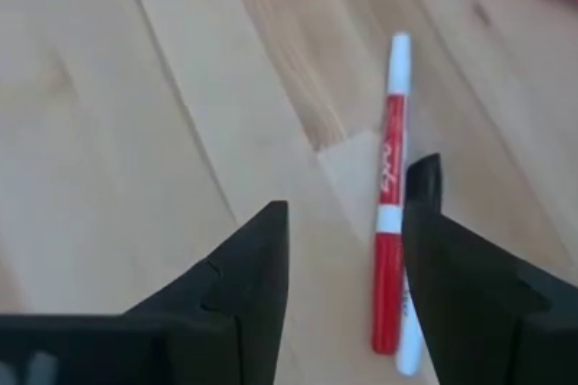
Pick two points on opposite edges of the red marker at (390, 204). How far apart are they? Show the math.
Real span ≈ 13.6 cm
Opposite edges: (385, 354), (397, 35)
Span in the image = √((397 - 385)² + (354 - 35)²) = 319 px
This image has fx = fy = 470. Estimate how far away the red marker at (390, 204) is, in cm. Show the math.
Distance = focal length · real span / span in the image = 470 · 13.6 / 319 = 20.0 cm
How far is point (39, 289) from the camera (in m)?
0.189
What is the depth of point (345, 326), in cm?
18.7
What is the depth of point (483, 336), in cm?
6.8
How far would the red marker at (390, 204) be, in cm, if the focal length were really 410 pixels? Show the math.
Distance = focal length · real span / span in the image = 410 · 13.6 / 319 = 17.5 cm
